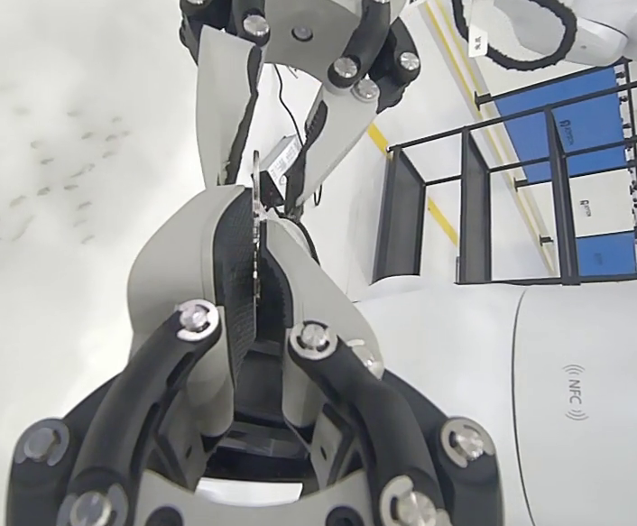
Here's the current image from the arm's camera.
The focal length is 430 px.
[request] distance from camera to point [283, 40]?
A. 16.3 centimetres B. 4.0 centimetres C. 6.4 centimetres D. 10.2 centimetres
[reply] A
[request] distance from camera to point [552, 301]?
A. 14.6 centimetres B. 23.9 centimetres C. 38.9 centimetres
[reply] C
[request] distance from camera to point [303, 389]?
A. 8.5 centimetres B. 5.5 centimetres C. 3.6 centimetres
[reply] A
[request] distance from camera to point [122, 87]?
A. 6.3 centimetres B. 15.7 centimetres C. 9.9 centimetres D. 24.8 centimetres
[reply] D
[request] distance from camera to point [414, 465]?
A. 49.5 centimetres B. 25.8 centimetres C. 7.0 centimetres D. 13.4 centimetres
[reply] C
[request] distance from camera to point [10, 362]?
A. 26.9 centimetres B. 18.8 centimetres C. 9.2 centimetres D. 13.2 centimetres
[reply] B
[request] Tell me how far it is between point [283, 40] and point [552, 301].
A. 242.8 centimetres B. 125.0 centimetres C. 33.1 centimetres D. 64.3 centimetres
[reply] C
